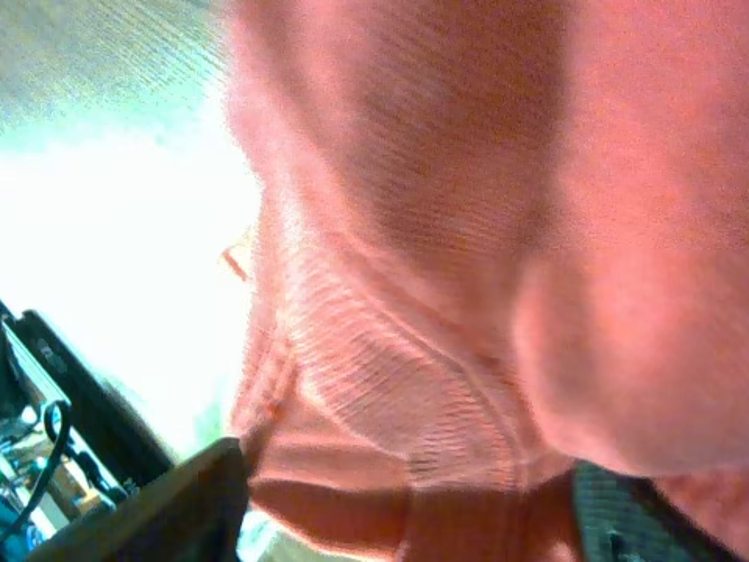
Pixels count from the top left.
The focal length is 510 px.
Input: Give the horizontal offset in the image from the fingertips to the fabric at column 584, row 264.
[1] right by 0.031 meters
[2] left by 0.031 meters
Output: [1]
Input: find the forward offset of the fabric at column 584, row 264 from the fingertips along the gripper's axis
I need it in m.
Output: 0.012 meters
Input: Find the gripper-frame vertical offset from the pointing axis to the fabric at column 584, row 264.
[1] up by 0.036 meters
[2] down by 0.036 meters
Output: [1]
